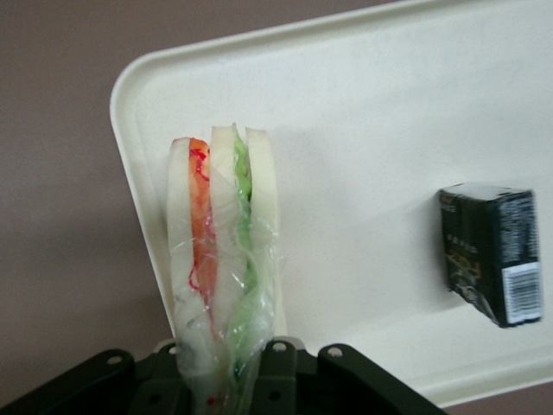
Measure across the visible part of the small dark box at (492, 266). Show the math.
Real span ≈ 7.9 cm
Edges: (485, 186), (498, 325)
Span in pixels = sqrt((498 - 485)^2 + (325 - 186)^2) = 140 px
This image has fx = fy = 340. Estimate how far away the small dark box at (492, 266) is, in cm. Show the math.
Distance = focal length * real span / span in pixels = 340 * 7.9 / 140 = 19.2 cm
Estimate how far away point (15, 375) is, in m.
0.227
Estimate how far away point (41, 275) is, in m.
0.218
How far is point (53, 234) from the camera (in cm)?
21.5
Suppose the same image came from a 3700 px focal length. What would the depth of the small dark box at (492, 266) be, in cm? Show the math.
Distance = focal length * real span / span in pixels = 3700 * 7.9 / 140 = 208.8 cm
